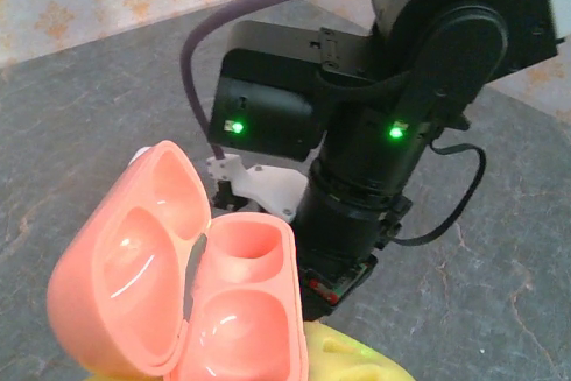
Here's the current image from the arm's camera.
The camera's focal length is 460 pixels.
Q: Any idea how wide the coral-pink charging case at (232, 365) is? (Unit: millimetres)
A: 42 millimetres wide.
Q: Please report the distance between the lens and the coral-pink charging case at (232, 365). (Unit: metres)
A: 0.075 metres, roughly.
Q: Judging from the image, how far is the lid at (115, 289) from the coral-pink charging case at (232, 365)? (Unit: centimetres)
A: I'd say 2.3 centimetres.
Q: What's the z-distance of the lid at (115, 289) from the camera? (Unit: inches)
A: I'd say 2.8 inches.
